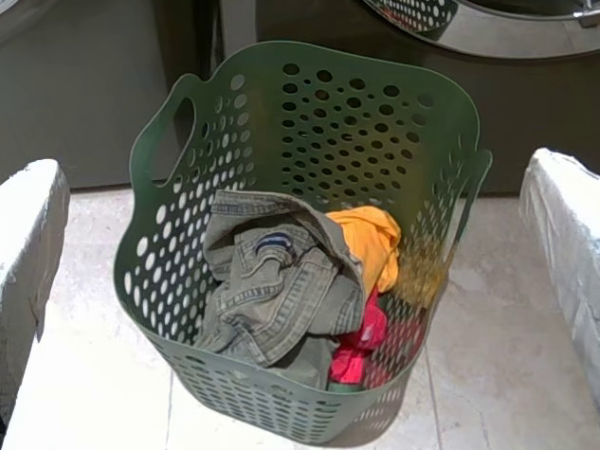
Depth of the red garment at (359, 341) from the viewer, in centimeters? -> 75.4
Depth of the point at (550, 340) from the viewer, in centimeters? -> 86.3
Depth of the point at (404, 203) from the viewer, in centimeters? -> 83.1
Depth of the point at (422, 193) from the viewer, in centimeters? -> 79.6
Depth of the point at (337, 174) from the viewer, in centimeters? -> 85.5
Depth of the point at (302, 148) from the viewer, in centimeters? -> 83.1
